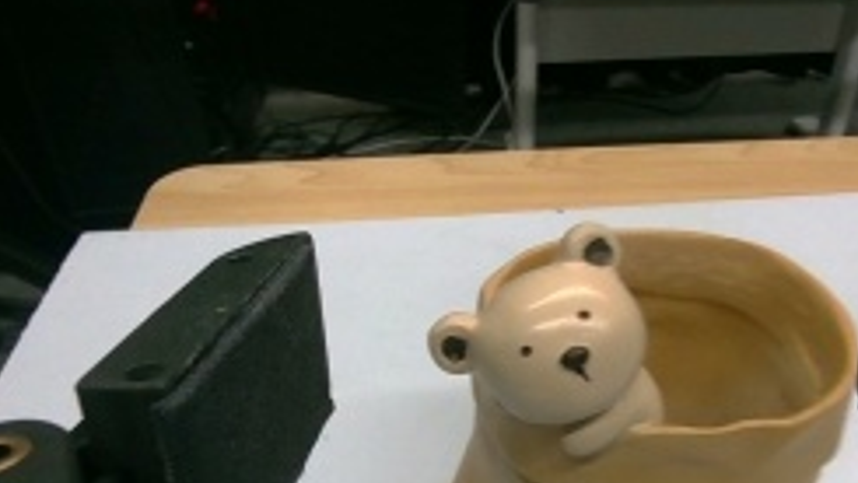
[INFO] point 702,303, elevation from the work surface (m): 0.06
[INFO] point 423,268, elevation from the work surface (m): 0.00
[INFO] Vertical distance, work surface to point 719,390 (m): 0.04
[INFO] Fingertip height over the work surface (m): 0.11
